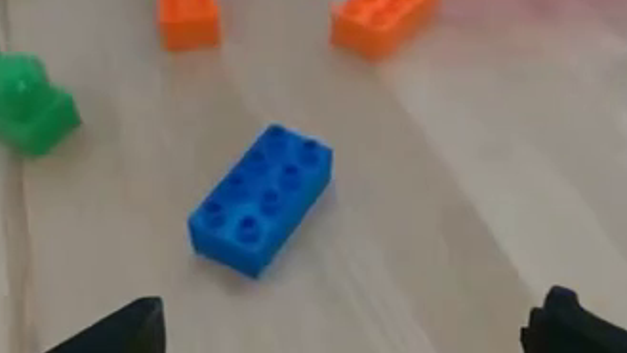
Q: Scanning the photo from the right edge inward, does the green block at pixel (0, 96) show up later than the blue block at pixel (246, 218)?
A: yes
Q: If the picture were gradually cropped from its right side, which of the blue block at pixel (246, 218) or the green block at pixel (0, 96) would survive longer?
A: the green block
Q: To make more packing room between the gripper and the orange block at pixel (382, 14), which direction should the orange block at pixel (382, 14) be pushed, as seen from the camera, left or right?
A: right
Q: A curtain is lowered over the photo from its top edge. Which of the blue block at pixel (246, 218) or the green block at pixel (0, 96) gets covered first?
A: the green block
